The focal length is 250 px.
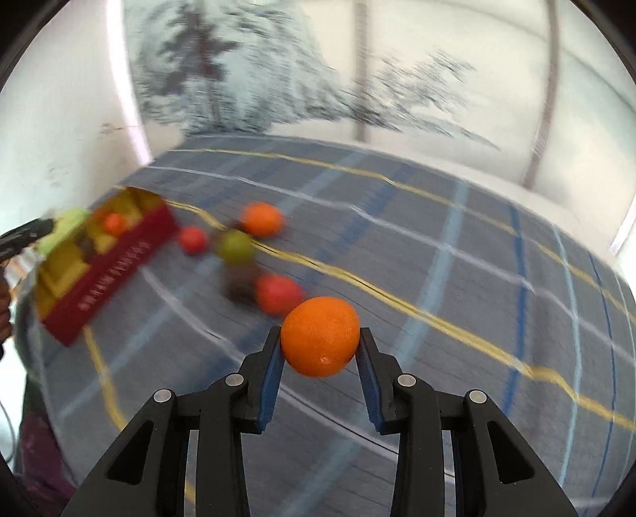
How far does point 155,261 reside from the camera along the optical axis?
0.841 feet

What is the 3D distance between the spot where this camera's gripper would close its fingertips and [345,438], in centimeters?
7.7

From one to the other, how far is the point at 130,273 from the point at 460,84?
0.750m

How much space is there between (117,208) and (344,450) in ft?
1.579

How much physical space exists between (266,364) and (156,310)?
18.7cm

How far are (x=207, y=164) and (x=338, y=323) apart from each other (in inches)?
19.80

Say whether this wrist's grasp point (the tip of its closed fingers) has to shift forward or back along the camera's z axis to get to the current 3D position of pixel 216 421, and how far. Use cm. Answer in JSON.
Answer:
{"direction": "back", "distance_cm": 7.3}

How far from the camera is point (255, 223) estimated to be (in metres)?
0.257

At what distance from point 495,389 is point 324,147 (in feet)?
1.680

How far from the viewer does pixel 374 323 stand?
0.194 m

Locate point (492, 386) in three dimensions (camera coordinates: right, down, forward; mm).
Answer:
(140, 94, 144)

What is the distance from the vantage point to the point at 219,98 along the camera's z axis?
24.72 inches

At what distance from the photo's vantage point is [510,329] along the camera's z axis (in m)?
0.175

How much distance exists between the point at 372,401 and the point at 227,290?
16.3 cm

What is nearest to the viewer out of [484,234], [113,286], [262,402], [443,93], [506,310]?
[262,402]

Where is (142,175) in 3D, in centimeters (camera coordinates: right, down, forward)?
(-46.7, -24.8, 48.9)

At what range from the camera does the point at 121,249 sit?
0.724ft

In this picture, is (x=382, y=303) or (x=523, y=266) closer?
(x=382, y=303)

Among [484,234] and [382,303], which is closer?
[382,303]

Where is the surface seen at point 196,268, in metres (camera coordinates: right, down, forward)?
(-0.133, -0.001, 0.245)

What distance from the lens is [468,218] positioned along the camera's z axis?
0.295 metres

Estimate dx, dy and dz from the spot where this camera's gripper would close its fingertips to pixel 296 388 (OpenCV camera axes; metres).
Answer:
(-0.017, 0.048, 0.030)

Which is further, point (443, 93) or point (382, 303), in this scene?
point (443, 93)

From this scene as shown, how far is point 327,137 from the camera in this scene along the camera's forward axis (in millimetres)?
651

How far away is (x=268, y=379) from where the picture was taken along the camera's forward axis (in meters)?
0.082

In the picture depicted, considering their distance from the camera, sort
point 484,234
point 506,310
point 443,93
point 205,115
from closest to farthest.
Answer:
point 506,310
point 484,234
point 443,93
point 205,115

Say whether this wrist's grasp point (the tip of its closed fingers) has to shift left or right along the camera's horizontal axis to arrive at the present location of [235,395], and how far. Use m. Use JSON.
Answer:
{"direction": "left", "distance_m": 0.029}
